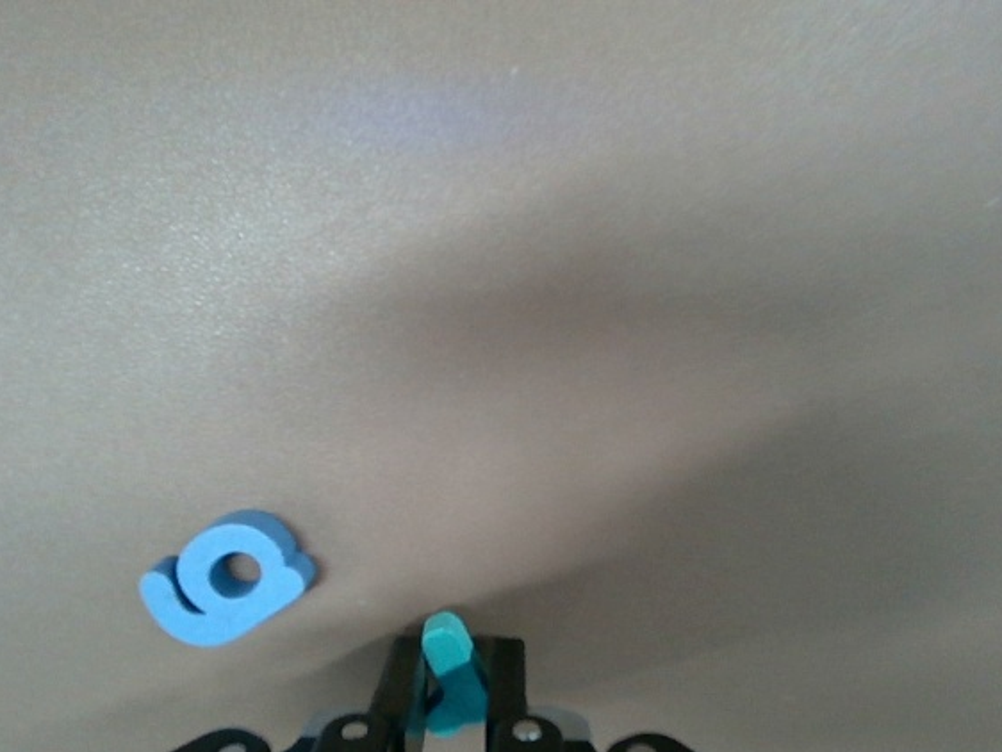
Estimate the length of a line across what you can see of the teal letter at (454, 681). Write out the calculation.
True span ≈ 2.6 cm
Edge pixels: (451, 611), (457, 730)
Span in pixels = √((457 - 451)² + (730 - 611)²) = 119 px
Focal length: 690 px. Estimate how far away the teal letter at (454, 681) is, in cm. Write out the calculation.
Distance from the camera = focal length × true span / span in pixels = 690 × 2.6 / 119 = 15.1 cm
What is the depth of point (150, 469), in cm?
15.2
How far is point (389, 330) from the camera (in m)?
0.15
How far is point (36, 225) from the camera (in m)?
0.14
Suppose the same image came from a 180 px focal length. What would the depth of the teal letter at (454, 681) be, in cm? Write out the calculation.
Distance from the camera = focal length × true span / span in pixels = 180 × 2.6 / 119 = 3.9 cm
